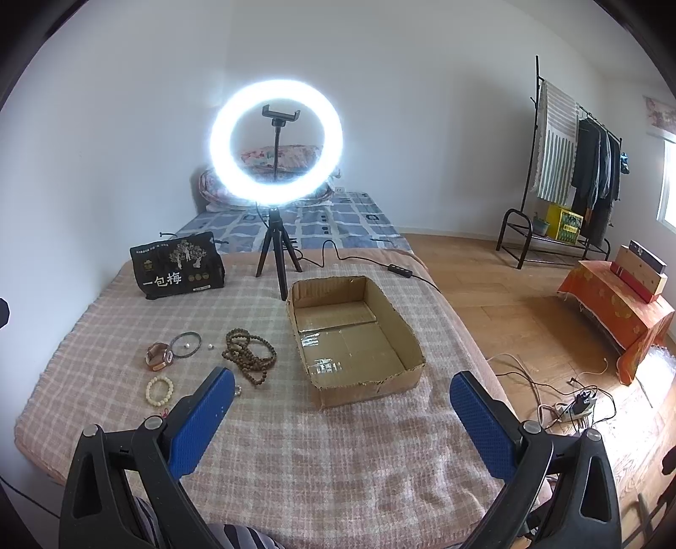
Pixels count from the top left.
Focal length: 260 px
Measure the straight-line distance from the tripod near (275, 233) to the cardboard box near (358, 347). 12.1 inches.
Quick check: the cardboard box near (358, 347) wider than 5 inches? Yes.
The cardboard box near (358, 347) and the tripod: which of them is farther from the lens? The tripod.
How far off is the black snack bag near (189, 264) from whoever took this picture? 21.6 inches.
